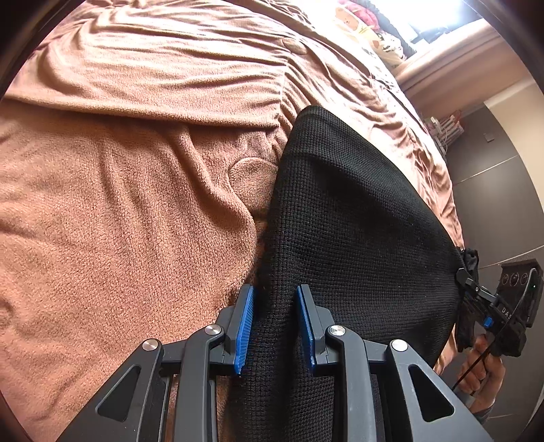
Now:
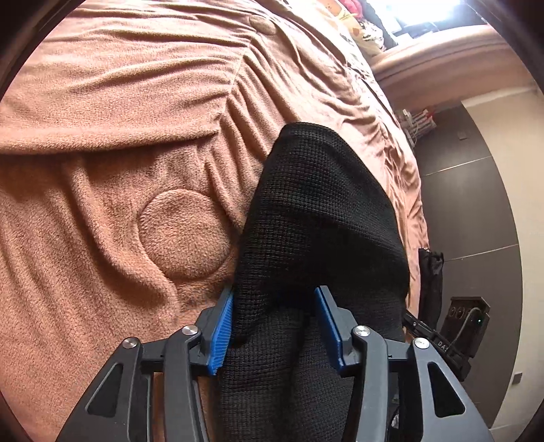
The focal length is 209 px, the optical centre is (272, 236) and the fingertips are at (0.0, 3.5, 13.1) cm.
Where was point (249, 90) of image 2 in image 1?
[295, 99]
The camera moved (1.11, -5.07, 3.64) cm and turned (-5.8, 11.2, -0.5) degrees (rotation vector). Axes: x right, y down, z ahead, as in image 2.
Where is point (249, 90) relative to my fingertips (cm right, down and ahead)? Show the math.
Match in image 1: (295, 99)
Lens distortion: too large to triangulate
Depth ≈ 16.2 cm
Right of the camera ≈ -2.2 cm
Down from the camera ≈ -13.8 cm
From the fingertips = (right, down, depth) − fingertips = (-2.2, -13.8, 16.2) − (0.0, 3.5, 13.1) = (-2.2, -17.3, 3.1) cm
Between the fingers? no
